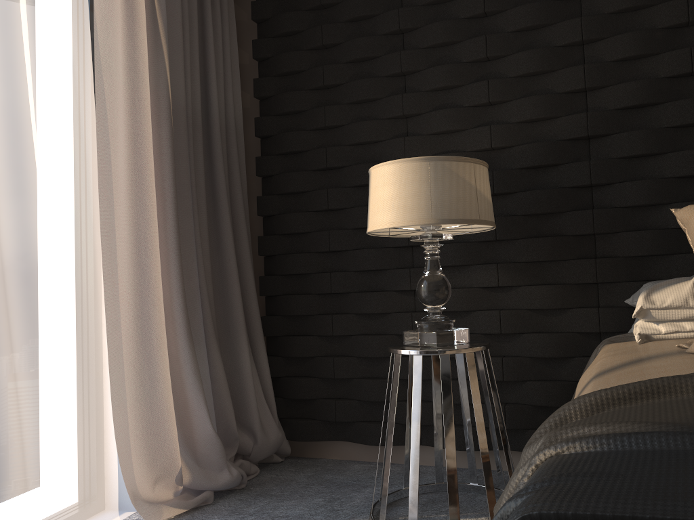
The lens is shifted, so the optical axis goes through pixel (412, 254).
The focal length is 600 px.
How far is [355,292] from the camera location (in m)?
2.79

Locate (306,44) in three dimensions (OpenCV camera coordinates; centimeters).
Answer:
(-52, -103, 292)

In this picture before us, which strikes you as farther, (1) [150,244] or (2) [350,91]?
(2) [350,91]

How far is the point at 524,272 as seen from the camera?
2.52m

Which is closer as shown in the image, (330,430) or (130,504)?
(130,504)

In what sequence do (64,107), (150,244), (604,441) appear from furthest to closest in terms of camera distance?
(150,244) → (64,107) → (604,441)

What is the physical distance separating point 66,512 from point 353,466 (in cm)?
119

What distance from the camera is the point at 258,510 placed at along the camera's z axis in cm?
224

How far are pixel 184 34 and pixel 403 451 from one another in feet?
6.89

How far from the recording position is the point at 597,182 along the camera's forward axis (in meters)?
2.41

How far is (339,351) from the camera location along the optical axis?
9.28ft

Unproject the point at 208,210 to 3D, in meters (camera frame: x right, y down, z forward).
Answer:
(-0.94, -0.20, 2.74)

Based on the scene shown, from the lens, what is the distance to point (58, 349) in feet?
6.24

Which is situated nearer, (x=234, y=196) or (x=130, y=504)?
(x=130, y=504)

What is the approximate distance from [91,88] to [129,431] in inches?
48.4

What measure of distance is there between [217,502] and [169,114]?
154cm

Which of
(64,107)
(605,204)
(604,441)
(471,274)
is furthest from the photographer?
(471,274)

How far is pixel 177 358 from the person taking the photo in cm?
230

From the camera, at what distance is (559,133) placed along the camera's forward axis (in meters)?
2.49

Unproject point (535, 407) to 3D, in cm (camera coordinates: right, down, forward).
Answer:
(51, 64, 248)

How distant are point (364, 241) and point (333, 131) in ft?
1.84

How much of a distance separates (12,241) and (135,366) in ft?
2.10

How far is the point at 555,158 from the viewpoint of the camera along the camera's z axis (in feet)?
8.11
